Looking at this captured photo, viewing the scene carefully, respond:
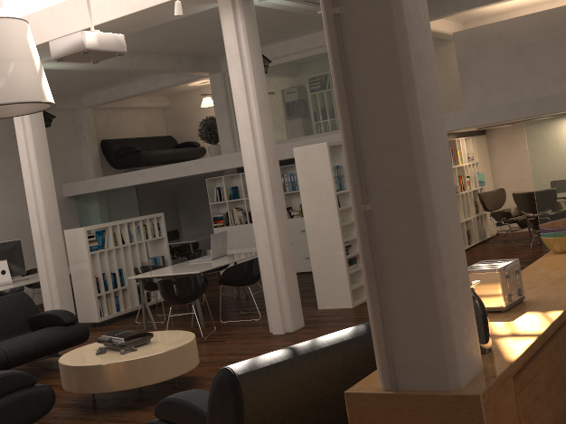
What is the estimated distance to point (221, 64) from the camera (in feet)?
63.6

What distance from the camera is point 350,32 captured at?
3.83 metres

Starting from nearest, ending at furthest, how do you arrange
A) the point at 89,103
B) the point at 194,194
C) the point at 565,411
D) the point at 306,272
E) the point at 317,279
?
the point at 565,411
the point at 317,279
the point at 306,272
the point at 89,103
the point at 194,194

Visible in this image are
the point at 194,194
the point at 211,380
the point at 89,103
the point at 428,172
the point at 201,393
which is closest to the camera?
the point at 428,172

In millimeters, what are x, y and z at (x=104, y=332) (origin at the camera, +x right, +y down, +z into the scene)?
(-3212, 2163, 14290)

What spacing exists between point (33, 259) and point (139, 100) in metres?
6.26

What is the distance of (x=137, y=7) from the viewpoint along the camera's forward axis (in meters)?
11.5

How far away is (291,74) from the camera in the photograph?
1863 cm

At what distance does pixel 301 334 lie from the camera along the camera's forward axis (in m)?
11.5

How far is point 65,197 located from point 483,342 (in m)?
18.5

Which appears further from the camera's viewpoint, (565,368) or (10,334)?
(10,334)

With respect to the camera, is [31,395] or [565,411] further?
[31,395]

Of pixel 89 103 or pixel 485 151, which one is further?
pixel 89 103

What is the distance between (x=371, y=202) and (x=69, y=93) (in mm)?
18399

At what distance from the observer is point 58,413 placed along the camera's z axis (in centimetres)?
903

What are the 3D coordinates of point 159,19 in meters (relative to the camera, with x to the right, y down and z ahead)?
(-1.93, -3.02, 12.40)

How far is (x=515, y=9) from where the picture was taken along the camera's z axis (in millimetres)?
19422

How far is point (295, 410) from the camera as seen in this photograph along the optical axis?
210 inches

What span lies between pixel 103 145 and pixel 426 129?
19.5m

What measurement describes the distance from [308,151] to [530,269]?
6.59 metres

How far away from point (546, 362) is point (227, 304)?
438 inches

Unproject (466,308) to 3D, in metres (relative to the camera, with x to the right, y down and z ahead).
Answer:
(0.89, 0.47, 3.97)

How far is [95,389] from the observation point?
8650 millimetres
